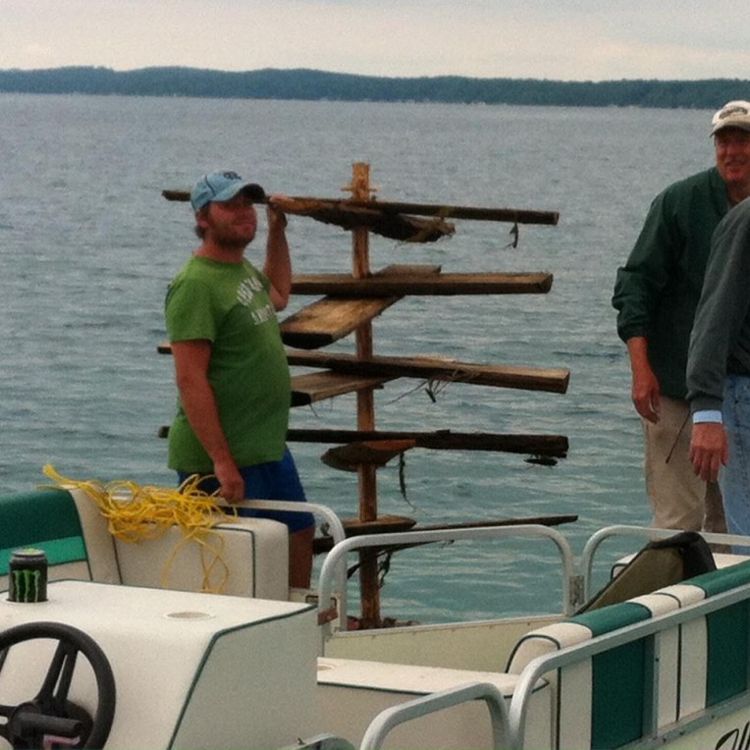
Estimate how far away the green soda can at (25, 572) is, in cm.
410.2
